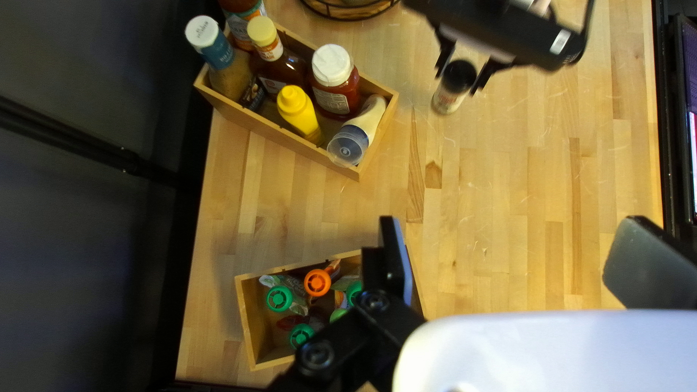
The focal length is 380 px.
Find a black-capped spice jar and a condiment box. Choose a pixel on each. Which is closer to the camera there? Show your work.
Black-capped spice jar: pixel (450, 98), depth ≈ 54.8 cm
Condiment box: pixel (254, 123), depth ≈ 60.8 cm
Comparison: 54.8 < 60.8
Closer to the camera: black-capped spice jar
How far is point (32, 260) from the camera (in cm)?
52.7
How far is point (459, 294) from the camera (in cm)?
61.0
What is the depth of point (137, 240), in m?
0.737
